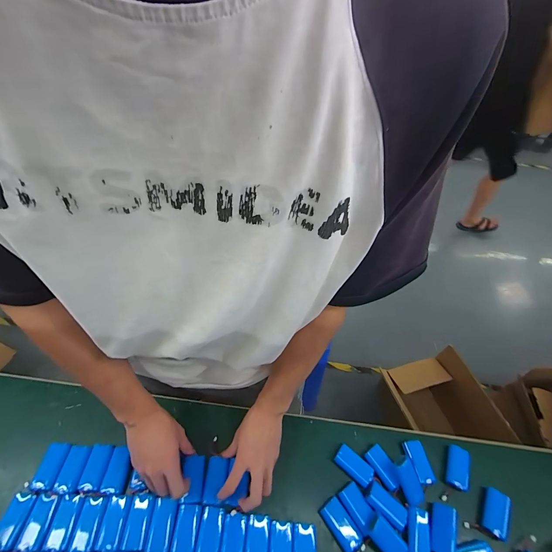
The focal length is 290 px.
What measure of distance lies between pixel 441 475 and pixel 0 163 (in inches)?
28.93

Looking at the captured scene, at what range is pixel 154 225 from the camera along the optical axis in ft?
0.75

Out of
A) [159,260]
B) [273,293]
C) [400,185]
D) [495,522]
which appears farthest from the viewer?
[495,522]

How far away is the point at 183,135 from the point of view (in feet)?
0.58

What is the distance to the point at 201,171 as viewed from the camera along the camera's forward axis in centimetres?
19.7

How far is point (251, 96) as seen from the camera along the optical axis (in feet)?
0.54

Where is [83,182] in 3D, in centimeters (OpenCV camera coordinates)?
(-12.8, -6.2, 19.0)

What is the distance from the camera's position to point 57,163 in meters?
0.18

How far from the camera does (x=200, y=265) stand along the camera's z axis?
0.27 metres

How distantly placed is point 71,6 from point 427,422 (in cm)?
140.2

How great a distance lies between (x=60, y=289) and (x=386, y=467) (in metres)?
0.58

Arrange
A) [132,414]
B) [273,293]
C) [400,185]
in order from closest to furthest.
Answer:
1. [400,185]
2. [273,293]
3. [132,414]

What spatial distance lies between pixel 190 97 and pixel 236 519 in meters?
0.58

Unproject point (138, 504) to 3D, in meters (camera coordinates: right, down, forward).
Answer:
(-0.223, 0.369, 0.464)

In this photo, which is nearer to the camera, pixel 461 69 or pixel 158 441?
pixel 461 69

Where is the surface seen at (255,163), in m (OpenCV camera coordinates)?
(-0.014, -0.076, 0.194)

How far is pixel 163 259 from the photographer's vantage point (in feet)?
0.85

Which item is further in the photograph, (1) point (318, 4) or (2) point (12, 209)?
(2) point (12, 209)

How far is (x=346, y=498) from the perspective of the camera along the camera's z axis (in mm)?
484

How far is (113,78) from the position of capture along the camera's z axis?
151 mm

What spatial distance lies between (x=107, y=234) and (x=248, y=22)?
0.17 metres

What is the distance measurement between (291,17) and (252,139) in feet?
0.20

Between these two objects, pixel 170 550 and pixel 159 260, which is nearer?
pixel 159 260
